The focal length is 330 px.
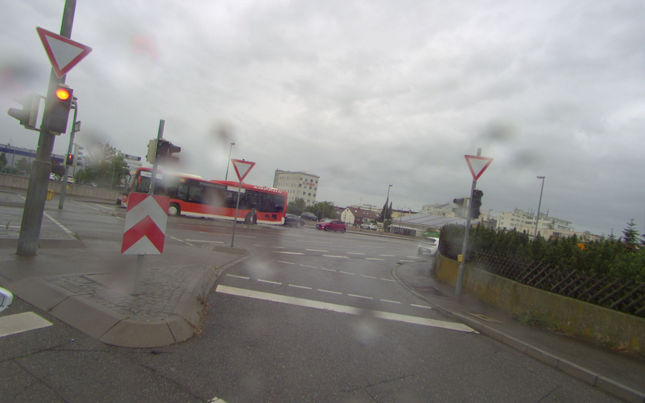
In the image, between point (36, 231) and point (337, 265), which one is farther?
point (337, 265)

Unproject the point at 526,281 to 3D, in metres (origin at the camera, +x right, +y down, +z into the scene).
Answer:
(4.72, 1.59, 7.72)

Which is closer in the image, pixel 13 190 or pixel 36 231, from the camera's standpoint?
pixel 36 231

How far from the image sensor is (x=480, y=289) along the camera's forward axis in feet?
31.1

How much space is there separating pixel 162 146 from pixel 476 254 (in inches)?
369

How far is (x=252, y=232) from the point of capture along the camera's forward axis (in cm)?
2084

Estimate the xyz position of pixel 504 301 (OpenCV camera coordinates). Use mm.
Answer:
(4485, 2166, 8229)

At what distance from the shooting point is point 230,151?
36.6 ft

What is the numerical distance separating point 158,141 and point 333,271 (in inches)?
245

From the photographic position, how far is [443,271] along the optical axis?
1247 cm

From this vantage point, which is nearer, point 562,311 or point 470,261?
point 562,311

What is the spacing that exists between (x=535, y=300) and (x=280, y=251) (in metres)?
9.35

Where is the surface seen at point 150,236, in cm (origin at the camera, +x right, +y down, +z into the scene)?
(-221, 32, 422)

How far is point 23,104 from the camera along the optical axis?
5.82 m

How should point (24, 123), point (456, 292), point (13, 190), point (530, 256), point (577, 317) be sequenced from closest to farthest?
point (24, 123)
point (577, 317)
point (530, 256)
point (456, 292)
point (13, 190)

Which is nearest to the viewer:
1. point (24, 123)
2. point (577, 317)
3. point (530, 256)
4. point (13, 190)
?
point (24, 123)

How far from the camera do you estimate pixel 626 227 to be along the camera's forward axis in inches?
1274

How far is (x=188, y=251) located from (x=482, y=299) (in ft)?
28.2

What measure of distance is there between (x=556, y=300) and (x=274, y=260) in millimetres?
7715

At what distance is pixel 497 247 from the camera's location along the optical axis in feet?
31.5

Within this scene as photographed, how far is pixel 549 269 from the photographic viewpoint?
7280mm

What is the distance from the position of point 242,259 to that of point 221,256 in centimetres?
63

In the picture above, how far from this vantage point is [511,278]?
28.6 feet
